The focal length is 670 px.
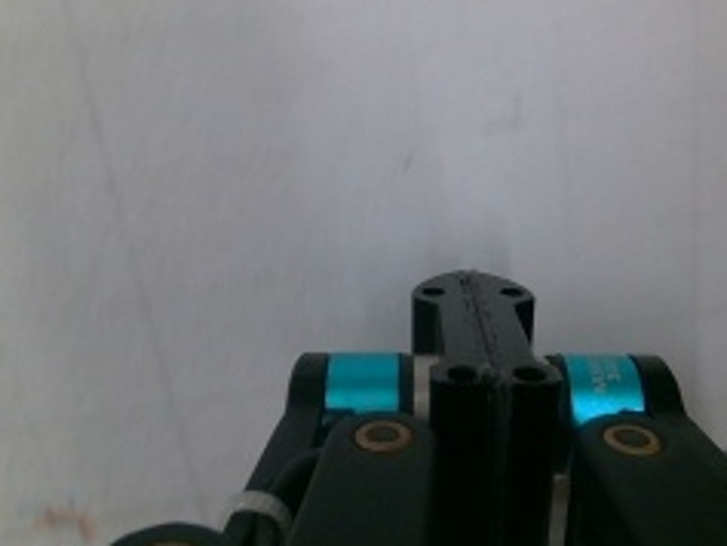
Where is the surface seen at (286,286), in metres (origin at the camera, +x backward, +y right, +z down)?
(-0.112, -0.013, 0.002)

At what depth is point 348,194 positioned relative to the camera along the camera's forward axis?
10.9 centimetres

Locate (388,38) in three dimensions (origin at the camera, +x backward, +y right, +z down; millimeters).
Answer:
(-103, 4, -36)

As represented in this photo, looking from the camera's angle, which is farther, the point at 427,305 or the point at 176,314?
the point at 176,314

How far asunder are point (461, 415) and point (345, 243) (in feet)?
0.150

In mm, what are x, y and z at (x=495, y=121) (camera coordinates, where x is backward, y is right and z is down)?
(-108, 22, -25)

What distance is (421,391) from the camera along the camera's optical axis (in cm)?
7.7

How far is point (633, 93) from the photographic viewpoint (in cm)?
10.9

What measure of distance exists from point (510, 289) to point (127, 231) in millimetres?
60

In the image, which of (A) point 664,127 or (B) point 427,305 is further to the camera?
(A) point 664,127

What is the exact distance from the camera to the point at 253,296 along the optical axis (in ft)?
0.367

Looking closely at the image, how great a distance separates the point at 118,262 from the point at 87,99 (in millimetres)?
25

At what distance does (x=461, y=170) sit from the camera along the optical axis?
0.359 feet

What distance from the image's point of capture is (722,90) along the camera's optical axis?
0.363 feet

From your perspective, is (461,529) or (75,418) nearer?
(461,529)

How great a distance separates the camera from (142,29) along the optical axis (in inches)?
3.92

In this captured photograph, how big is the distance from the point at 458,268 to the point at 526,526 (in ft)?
0.164

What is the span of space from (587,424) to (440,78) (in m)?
0.061

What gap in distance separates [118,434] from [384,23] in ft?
0.265

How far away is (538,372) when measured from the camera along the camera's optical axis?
0.241 feet

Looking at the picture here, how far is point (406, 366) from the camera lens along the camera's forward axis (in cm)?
7.9
